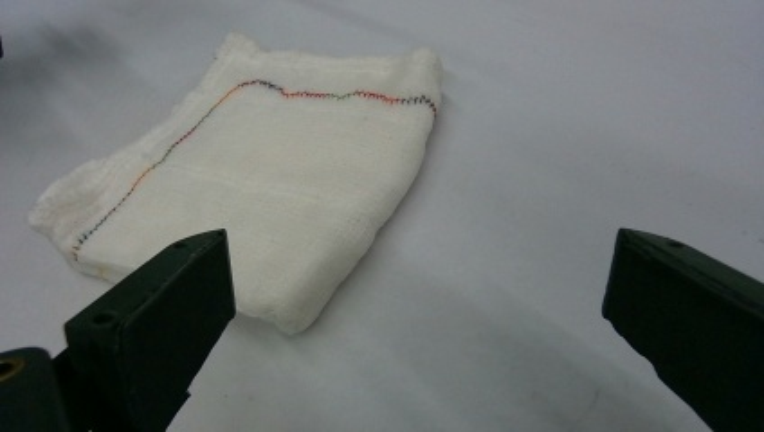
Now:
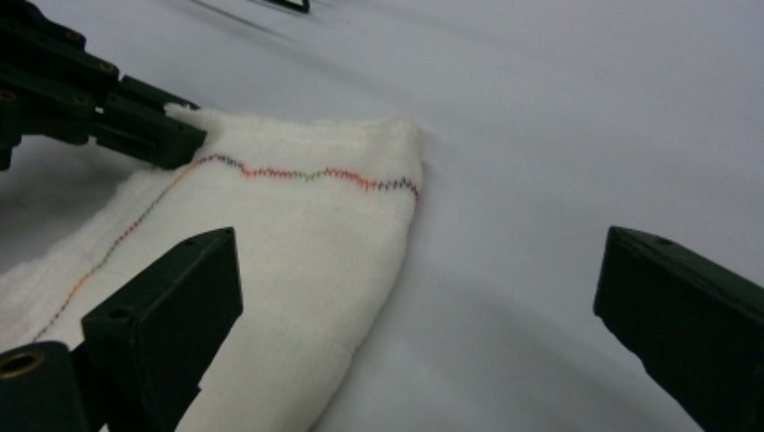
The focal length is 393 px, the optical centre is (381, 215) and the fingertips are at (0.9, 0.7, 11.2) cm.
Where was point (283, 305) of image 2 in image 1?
[319, 188]
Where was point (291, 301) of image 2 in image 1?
[325, 185]
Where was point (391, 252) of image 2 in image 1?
[412, 151]
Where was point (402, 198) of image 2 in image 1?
[422, 112]
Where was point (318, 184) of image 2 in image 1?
[348, 102]
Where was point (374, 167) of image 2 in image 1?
[397, 87]
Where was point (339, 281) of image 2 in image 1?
[367, 171]
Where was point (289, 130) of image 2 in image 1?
[323, 62]
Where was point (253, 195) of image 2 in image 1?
[291, 110]
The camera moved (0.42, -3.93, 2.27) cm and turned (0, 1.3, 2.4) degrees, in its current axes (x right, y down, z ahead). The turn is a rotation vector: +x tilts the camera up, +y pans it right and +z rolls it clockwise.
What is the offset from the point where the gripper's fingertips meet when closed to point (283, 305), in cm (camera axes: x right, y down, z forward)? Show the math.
Same point in image 1: (319, 188)
Lens distortion: small
With the camera's turn undone = (319, 188) rotated by (0, -1.3, -2.4) degrees = (309, 191)
Parallax in y = 191 - 305 = -114 px
Pixels from centre = 191 - 215 = -24 px
Depth = (focal length * move down - pixels from centre * move ahead) / parallax = (393 * (-3.93) - (-24) * 2.27) / (-114) = (-1544.49 - (-54.48)) / (-114) = -1490.01 / (-114) = 13.1 cm
Right of the camera = (x - centre x) * depth / focal length = (283 - 381) * 13.1 / 393 = -3.3 cm
Down from the camera = (y - centre y) * depth / focal length = (305 - 215) * 13.1 / 393 = 3.0 cm
Offset = (right, down, depth) - fingertips = (-3.3, 3.0, 13.1) - (0.9, 0.7, 11.2) = (-4.2, 2.3, 1.9) cm
Between the fingers? no
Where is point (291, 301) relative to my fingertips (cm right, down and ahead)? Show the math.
Same point in image 1: (325, 185)
Lens distortion: small
With the camera's turn undone = (325, 185) rotated by (0, -1.3, -2.4) degrees = (315, 187)
Parallax in y = 187 - 301 = -114 px
Pixels from centre = 187 - 215 = -28 px
Depth = (focal length * move down - pixels from centre * move ahead) / parallax = (393 * (-3.93) - (-28) * 2.27) / (-114) = (-1544.49 - (-63.56)) / (-114) = -1480.93 / (-114) = 13.0 cm
Right of the camera = (x - centre x) * depth / focal length = (291 - 381) * 13.0 / 393 = -3.0 cm
Down from the camera = (y - centre y) * depth / focal length = (301 - 215) * 13.0 / 393 = 2.8 cm
Offset = (right, down, depth) - fingertips = (-3.0, 2.8, 13.0) - (0.9, 0.7, 11.2) = (-3.9, 2.1, 1.8) cm
Between the fingers? no
